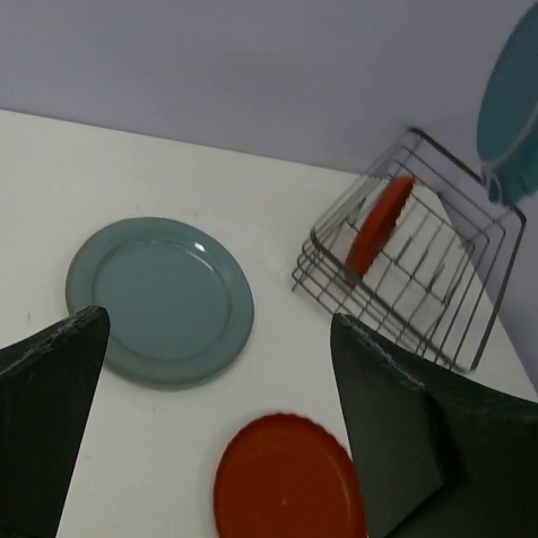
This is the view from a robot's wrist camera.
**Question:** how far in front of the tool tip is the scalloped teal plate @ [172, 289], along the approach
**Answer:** Looks like 0.238 metres.

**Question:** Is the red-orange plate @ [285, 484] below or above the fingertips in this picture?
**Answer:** In the picture, the red-orange plate @ [285, 484] is below the fingertips.

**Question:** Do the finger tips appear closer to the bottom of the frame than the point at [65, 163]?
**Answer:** Yes.

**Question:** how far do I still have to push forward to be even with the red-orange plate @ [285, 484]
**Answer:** 0.040 metres forward.

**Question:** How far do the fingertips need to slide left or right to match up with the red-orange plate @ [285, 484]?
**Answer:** Approximately 0.059 metres to the right.

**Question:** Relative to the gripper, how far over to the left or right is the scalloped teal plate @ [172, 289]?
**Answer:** It's 0.070 metres to the left.

